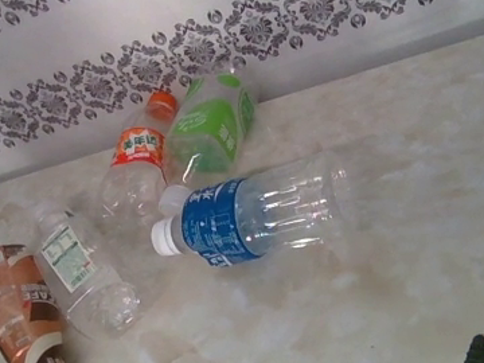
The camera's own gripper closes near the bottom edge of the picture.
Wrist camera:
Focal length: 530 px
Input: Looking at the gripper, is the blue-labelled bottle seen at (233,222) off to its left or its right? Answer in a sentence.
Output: The blue-labelled bottle seen at (233,222) lies to the gripper's right.
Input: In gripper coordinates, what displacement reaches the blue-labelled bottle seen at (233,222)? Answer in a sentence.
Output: The gripper should go 2.1 cm right, 12.9 cm down and 24.9 cm forward.
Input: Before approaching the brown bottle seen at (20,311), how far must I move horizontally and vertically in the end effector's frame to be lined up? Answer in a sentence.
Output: It's 14.7 cm left and 22.0 cm down in the gripper's frame.
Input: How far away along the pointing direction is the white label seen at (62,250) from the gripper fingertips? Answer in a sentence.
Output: Depth-wise, along the approach, the white label seen at (62,250) lies in front of the fingers by 29.0 cm.
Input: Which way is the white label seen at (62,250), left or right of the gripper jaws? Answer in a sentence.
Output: The white label seen at (62,250) is positioned to the gripper's left.
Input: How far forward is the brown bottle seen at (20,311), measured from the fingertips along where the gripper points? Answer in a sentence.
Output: Only counting the approach direction, the brown bottle seen at (20,311) is forward of the fingertip plane by 26.1 cm.
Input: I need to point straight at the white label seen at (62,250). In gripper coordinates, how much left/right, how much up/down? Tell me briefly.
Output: Shift 11.6 cm left and 18.1 cm down.
